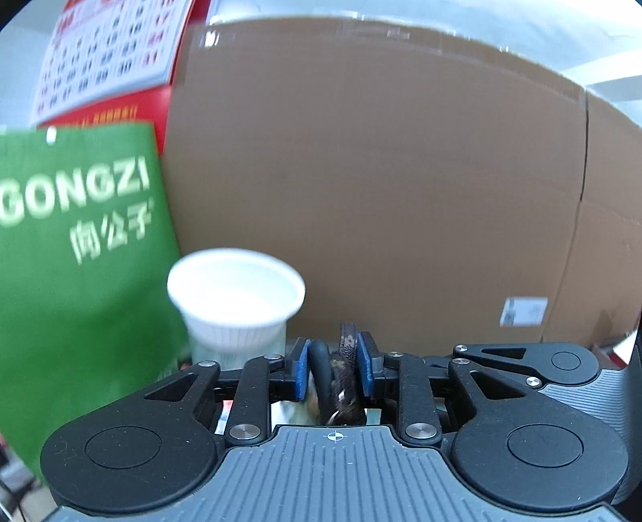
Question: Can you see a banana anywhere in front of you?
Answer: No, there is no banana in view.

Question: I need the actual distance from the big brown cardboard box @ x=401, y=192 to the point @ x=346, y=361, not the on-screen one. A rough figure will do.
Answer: approx. 9 in

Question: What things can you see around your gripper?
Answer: A green bag, a white cup, brown cardboard, a calendar and a small label.

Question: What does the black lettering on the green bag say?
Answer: The lettering on the green bag is white, not black, and the visible part reads "GONGZI" with Chinese characters below.

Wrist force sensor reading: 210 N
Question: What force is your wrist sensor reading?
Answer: My wrist force sensor is reading 210 N.

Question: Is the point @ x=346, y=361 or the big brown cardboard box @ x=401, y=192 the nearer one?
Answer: the point @ x=346, y=361

